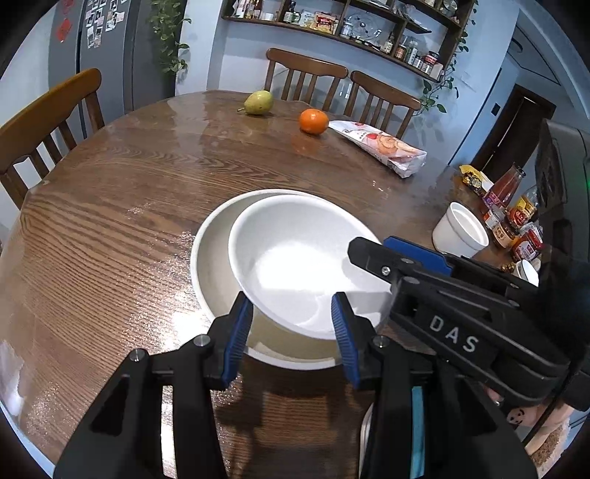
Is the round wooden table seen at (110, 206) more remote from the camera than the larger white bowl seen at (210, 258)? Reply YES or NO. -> YES
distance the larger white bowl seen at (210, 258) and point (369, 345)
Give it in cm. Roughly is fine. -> 11
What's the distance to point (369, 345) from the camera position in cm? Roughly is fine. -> 8
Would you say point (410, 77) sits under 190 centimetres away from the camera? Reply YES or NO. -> YES
